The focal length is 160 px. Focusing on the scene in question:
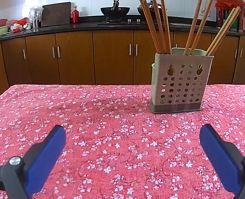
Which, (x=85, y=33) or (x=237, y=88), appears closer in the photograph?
(x=237, y=88)

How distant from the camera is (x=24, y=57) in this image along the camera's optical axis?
1482 mm

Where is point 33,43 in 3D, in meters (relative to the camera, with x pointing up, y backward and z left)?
(0.536, -1.410, 0.918)

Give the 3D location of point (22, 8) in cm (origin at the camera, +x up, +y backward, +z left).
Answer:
(123.1, -171.3, 146.2)

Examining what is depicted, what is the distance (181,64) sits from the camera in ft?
1.020

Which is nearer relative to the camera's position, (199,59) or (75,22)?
(199,59)

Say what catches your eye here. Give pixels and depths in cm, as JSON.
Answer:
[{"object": "red flowered cloth", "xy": [107, 136], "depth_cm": 30.2}, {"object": "dark counter", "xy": [81, 26], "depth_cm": 137.9}, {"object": "beige perforated utensil holder", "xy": [180, 85], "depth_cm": 33.9}, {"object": "wok", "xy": [118, 10], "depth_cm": 140.2}]

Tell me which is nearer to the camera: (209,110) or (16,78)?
(209,110)

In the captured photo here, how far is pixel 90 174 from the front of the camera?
22.4 cm

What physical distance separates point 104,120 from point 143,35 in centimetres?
122.3

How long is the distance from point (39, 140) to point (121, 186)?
0.179m

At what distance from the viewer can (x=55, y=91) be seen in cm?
46.7

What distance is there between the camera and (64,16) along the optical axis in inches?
67.74

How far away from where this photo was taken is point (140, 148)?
0.275 meters

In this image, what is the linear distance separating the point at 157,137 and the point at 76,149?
15.0cm

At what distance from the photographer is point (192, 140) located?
27.9 cm

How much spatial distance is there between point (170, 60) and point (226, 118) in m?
0.201

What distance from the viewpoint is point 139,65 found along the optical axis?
1.519m
